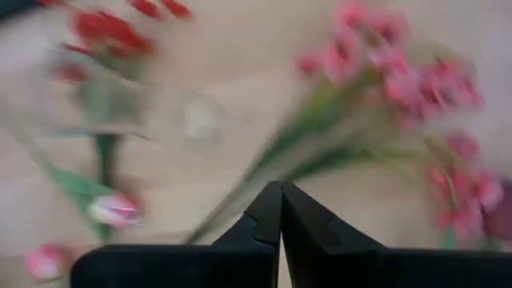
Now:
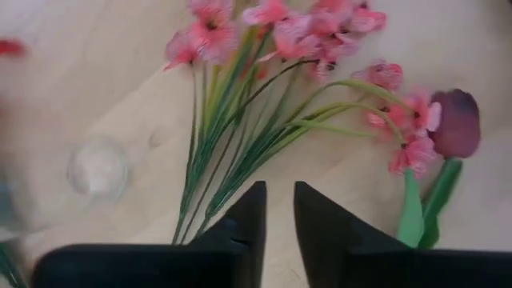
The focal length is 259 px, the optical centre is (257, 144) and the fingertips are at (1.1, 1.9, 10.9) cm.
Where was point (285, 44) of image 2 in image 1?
[394, 86]
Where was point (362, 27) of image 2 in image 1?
[457, 96]
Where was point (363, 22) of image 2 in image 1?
[460, 91]
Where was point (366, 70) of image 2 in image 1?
[448, 135]
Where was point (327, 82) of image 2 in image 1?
[411, 131]
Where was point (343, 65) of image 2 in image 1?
[430, 123]
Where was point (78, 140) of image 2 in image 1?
[195, 91]
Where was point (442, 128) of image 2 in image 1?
[497, 211]
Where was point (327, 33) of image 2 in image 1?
[428, 92]
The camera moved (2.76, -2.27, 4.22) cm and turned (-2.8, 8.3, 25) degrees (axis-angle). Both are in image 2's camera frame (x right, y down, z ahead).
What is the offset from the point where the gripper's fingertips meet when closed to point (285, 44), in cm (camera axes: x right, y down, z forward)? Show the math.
Match in image 1: (394, 86)
Lens distortion: small
Without the rotation = (394, 86) rotated by (2.8, -8.3, -25) degrees = (314, 34)
Disparity in x = 314 − 285 = 29 px
Pixels from centre = 314 − 257 = 57 px
Depth = (focal length × move right − pixels from centre × move ahead) / disparity = (259 × 2.76 − 57 × 4.22) / 29 = (714.84 − 240.54) / 29 = 474.3 / 29 = 16.4 cm
Right of the camera = (x − centre x) × depth / focal length = (285 − 257) × 16.4 / 259 = 1.8 cm
Down from the camera = (y − centre y) × depth / focal length = (44 − 144) × 16.4 / 259 = -6.3 cm
Offset = (right, down, depth) − fingertips = (1.8, -6.3, 16.4) − (1.1, 1.9, 10.9) = (0.7, -8.2, 5.5) cm
Between the fingers? no
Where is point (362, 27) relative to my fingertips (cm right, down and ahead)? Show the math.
Match in image 1: (457, 96)
Lens distortion: small, but there's too little parallax to triangulate reliably
Depth by eye ≈ 17.3 cm
Right of the camera = (x − centre x) × depth / focal length = (362 − 257) × 17.3 / 259 = 7.0 cm
Down from the camera = (y − centre y) × depth / focal length = (27 − 144) × 17.3 / 259 = -7.8 cm
Offset = (right, down, depth) − fingertips = (7.0, -7.8, 17.3) − (1.1, 1.9, 10.9) = (5.9, -9.7, 6.4) cm
Between the fingers? no
